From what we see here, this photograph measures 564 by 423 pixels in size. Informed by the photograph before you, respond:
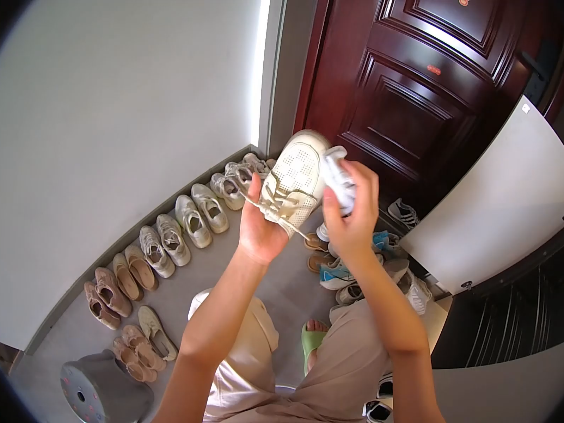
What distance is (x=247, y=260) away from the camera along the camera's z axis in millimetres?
312

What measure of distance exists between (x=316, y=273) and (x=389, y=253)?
0.35 metres

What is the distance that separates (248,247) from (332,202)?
13.6cm

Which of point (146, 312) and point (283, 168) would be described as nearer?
point (283, 168)

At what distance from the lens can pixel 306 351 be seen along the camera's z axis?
2.156 feet

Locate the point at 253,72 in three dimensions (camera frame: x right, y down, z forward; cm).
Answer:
(-12.6, -59.3, 78.5)

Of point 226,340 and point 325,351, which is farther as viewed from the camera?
point 325,351

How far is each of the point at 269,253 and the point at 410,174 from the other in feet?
2.84

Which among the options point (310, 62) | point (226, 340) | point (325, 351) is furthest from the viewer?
point (310, 62)

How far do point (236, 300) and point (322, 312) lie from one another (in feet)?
1.82

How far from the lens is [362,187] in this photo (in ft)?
0.84

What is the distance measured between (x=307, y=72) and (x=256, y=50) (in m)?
0.25

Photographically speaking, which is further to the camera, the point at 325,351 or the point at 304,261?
the point at 304,261

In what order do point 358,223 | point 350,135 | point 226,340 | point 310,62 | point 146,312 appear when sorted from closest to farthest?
point 358,223 < point 226,340 < point 146,312 < point 310,62 < point 350,135

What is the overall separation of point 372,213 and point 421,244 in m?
0.62

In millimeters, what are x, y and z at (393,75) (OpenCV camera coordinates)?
(432, -535, 644)

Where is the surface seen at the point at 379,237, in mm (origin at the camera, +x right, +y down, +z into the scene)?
(386, 105, 796)

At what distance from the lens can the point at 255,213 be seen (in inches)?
12.10

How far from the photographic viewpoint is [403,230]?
1.02 metres

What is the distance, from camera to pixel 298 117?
1.03 m

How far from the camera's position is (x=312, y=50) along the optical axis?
729 mm

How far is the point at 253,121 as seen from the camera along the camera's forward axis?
100.7cm

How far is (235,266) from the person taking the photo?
1.033 ft
